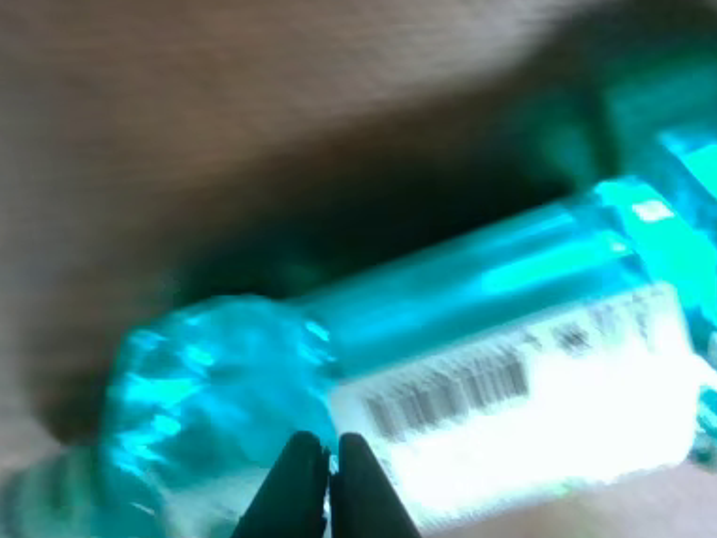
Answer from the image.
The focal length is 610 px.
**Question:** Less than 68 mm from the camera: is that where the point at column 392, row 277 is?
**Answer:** Nope.

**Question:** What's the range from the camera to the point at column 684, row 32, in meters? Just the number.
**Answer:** 0.098

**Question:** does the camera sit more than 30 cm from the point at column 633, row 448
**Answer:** Nope.

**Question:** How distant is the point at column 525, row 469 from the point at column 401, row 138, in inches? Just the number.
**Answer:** 2.4

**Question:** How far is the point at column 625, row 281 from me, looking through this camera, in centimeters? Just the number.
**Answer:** 9.8

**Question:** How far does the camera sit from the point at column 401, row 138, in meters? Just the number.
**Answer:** 0.102

